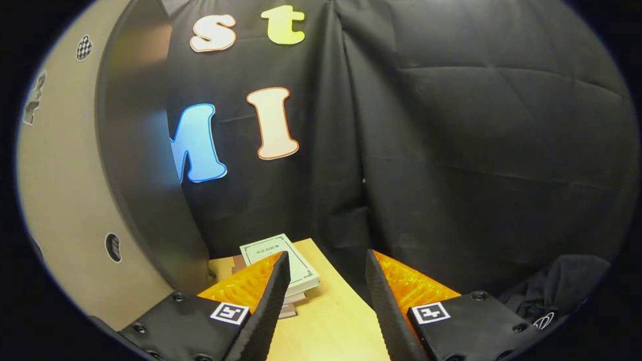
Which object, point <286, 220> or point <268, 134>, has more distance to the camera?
From the camera's viewpoint, the farther of point <286, 220> and point <268, 134> is point <286, 220>.

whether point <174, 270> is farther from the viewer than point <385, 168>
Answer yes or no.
No.

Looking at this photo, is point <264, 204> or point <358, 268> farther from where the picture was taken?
Checking point <264, 204> against point <358, 268>, the farther from the camera turns out to be point <358, 268>.

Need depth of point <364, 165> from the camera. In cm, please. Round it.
Point <364, 165> has a depth from the camera of 77 centimetres.

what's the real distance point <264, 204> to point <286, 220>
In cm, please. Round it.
The distance separating point <264, 204> and point <286, 220> is roughly 12 centimetres.

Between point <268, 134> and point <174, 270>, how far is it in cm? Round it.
Taking depth into account, point <174, 270> and point <268, 134> are 56 centimetres apart.

